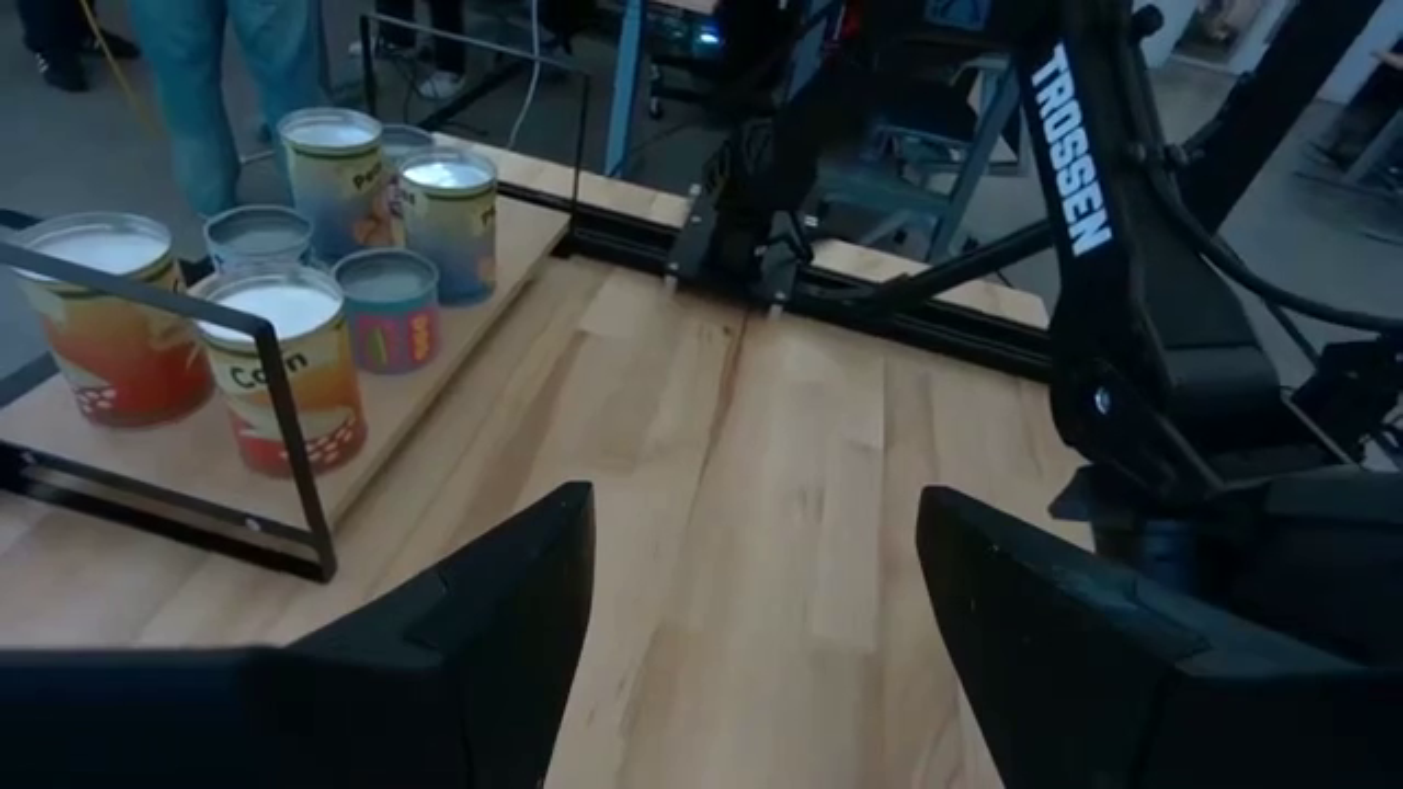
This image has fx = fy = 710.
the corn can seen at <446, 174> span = 11.0 cm
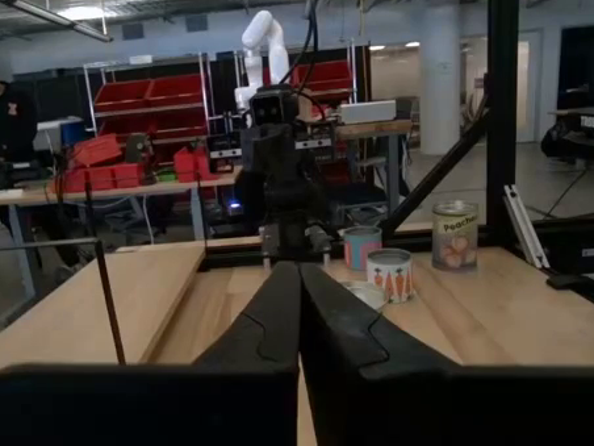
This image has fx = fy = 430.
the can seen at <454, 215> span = 11.0 cm
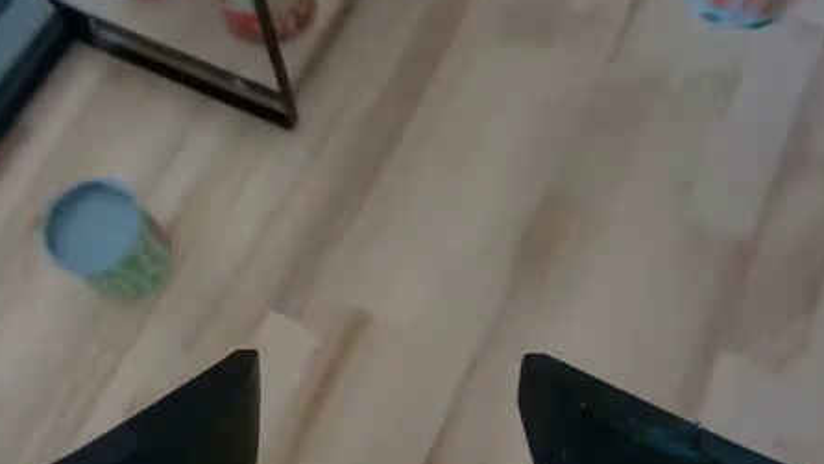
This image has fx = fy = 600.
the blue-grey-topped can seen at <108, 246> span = 8.5 cm
